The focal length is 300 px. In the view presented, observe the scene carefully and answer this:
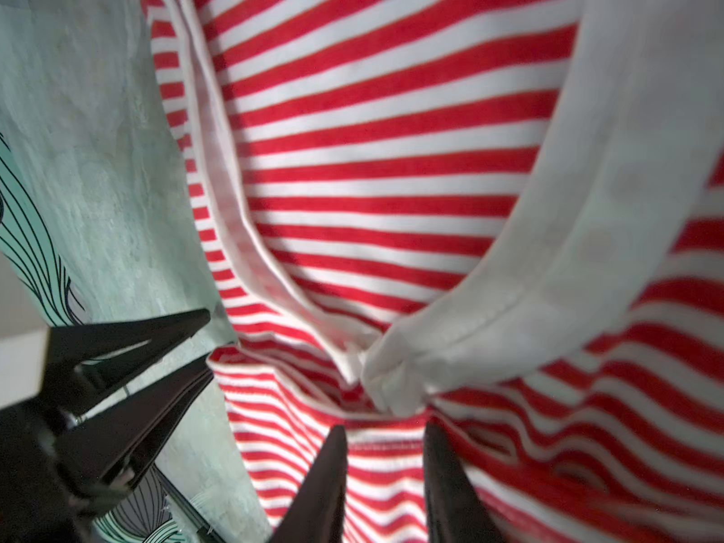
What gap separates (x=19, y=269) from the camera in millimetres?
490

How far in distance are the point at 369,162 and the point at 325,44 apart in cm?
3.0

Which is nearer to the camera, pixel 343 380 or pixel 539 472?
pixel 539 472

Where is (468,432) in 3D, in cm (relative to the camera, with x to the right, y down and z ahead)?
(3.0, 4.3, 8.5)

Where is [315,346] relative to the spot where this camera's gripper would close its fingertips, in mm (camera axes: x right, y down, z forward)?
(-23, -22, 24)

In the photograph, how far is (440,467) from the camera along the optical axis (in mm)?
73

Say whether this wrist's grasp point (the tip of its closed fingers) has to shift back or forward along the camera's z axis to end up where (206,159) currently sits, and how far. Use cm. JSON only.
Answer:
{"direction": "forward", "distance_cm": 2.2}

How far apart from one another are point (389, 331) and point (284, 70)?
0.08 m

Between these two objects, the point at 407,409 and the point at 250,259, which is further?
the point at 250,259

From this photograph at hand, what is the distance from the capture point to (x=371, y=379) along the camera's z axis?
99 millimetres

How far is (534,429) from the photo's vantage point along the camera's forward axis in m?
0.07

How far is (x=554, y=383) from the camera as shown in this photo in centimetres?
6.9

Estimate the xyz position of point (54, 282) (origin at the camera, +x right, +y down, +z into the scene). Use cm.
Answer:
(-48.1, 1.5, 51.5)

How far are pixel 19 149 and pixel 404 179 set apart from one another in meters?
0.53

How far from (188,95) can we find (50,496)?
0.457 feet

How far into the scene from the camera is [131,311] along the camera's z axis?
32.2 centimetres

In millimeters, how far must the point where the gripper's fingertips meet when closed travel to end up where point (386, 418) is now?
7

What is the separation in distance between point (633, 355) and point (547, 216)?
3.1 centimetres

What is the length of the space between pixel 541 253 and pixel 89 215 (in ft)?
1.23

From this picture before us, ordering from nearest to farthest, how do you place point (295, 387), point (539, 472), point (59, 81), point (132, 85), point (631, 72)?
point (631, 72) → point (539, 472) → point (295, 387) → point (132, 85) → point (59, 81)

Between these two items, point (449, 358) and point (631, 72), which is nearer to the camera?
point (631, 72)

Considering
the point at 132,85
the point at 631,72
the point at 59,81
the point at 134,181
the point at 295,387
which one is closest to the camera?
the point at 631,72

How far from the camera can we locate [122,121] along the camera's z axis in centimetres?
18.4

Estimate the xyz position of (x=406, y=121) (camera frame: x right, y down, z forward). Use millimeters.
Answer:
(11, -34, 73)

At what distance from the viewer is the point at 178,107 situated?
0.402 ft

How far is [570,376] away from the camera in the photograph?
0.07 m

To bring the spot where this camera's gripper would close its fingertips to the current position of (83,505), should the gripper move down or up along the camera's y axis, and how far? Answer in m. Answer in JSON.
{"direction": "down", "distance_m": 0.034}
